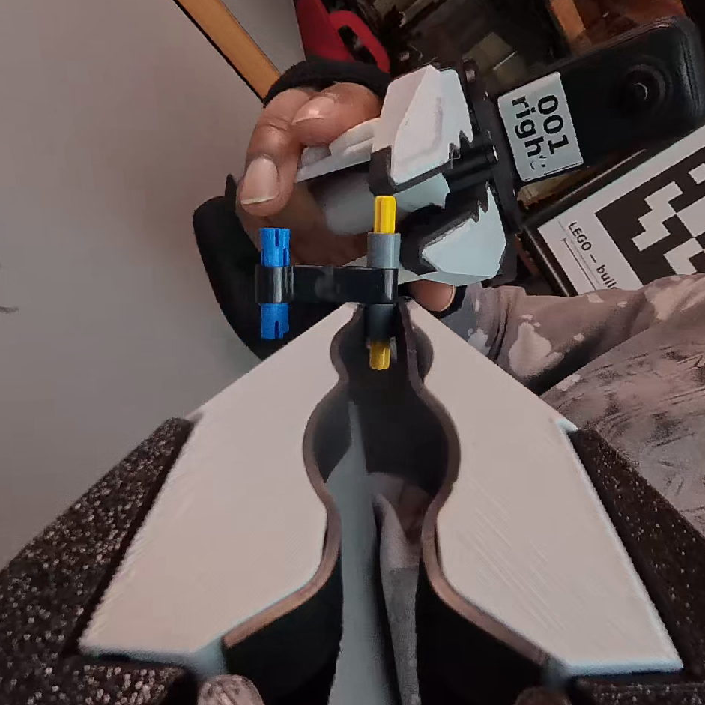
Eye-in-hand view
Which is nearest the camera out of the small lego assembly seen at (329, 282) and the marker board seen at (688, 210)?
The small lego assembly.
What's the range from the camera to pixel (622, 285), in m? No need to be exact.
0.72 m.
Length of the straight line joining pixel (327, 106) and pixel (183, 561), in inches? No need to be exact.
7 in.
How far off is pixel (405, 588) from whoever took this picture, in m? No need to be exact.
0.27 m.
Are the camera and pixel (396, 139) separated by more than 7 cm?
Yep.
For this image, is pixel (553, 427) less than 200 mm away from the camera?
Yep.
